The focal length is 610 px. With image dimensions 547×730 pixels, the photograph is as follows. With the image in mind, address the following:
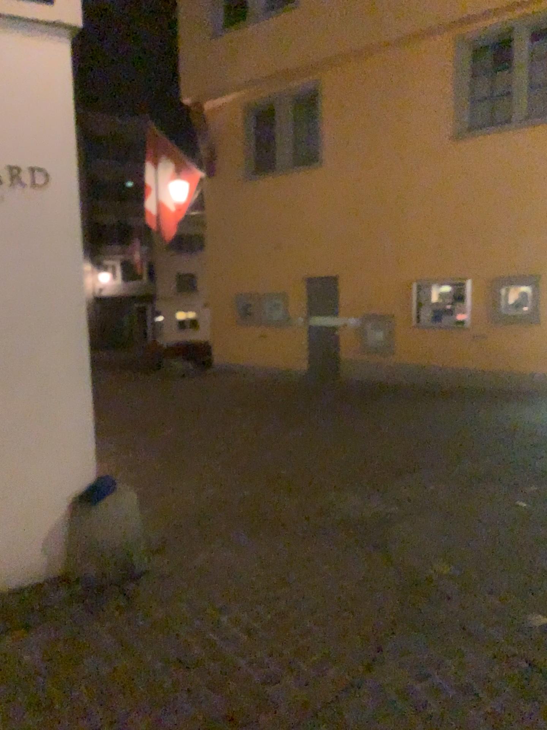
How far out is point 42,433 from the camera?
3432mm

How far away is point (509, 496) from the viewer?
459 cm

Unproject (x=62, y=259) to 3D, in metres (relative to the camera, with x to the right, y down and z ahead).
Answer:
(-1.17, -0.54, 3.41)

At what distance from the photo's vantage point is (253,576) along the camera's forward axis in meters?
3.47

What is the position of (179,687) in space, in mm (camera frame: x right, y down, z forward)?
(-382, 1357, 2520)

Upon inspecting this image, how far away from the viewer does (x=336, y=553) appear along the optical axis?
3.78 metres

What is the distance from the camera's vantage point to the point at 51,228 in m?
3.36

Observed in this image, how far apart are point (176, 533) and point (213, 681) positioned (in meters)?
1.51

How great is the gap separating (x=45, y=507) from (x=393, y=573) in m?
2.02

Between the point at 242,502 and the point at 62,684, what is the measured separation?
214 cm

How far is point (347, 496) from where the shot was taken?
4.69m

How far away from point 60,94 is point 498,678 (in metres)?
3.53

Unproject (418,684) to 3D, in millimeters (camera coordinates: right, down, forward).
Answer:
(600, 1340, 2510)

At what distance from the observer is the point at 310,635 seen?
2.90m

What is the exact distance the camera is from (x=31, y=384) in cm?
338

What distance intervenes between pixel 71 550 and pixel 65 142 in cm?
229

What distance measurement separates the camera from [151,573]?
3.46m
